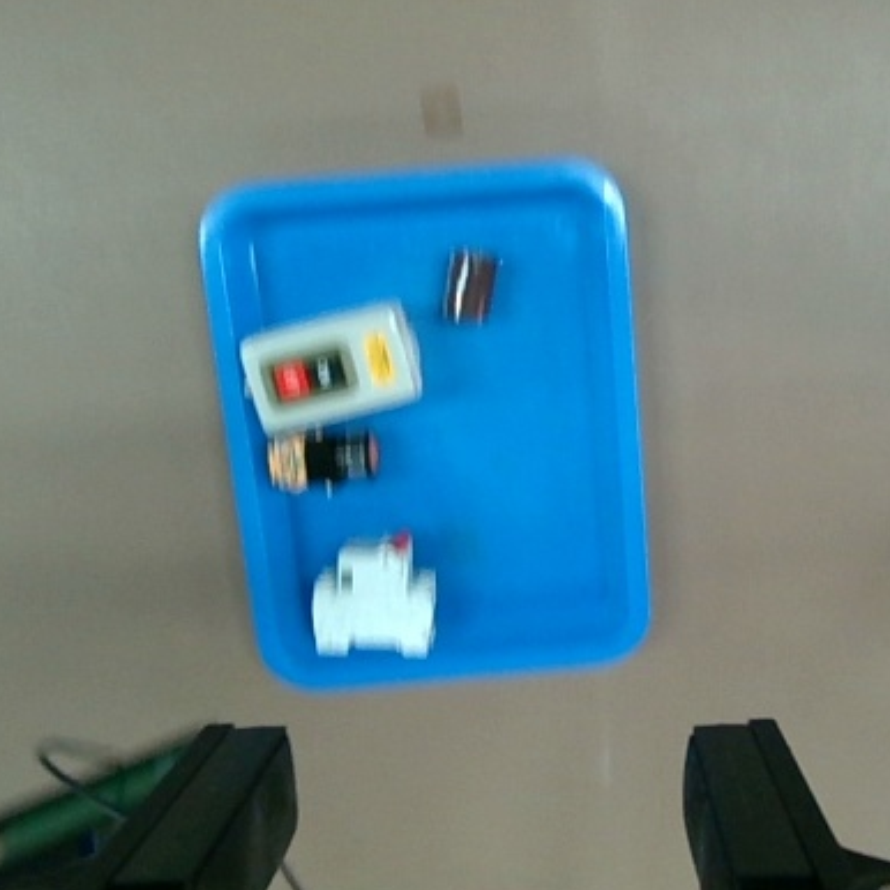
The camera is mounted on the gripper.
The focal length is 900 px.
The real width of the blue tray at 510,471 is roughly 26.0 cm.
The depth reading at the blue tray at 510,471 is 60.9 cm.
